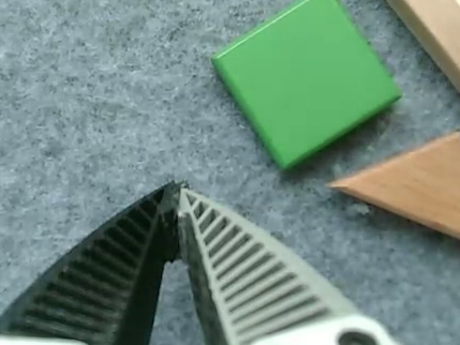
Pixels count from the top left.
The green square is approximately 0.035 m in width.
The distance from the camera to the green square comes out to 0.122 m.
